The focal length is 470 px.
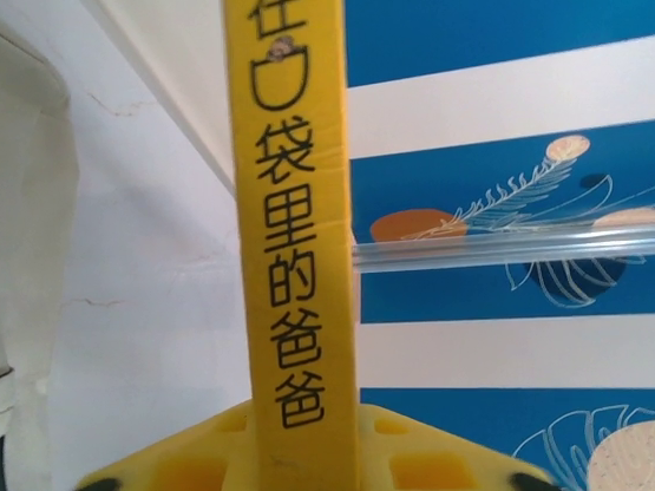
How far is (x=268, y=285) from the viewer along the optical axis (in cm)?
5.8

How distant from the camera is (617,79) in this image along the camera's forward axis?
1.612ft

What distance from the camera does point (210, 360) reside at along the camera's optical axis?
53.7cm

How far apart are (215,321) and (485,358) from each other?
43.9 cm

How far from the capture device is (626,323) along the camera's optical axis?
2.342ft

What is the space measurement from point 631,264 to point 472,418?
0.352 m

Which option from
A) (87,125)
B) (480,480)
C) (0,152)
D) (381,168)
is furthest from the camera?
(381,168)

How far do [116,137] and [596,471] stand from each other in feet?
2.394

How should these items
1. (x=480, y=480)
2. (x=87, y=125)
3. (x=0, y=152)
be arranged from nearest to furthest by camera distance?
1. (x=480, y=480)
2. (x=0, y=152)
3. (x=87, y=125)

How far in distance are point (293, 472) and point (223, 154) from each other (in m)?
0.582

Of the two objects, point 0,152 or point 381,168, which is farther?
point 381,168

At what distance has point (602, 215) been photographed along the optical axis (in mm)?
726

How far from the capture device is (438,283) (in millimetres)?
816

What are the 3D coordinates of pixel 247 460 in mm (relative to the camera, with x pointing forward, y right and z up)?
(68, -12, -32)

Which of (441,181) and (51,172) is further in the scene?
(441,181)

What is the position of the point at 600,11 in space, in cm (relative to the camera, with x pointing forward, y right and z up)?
(42.3, 24.3, 20.9)

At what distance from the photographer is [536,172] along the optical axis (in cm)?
63.8

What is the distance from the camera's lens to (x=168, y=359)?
45.5 centimetres

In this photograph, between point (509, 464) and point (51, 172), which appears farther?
point (51, 172)

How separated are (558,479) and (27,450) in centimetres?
66.1

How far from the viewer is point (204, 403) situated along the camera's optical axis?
1.696 feet

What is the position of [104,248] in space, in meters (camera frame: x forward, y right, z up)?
(0.379, -0.186, -0.002)

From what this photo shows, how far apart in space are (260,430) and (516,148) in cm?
60.7
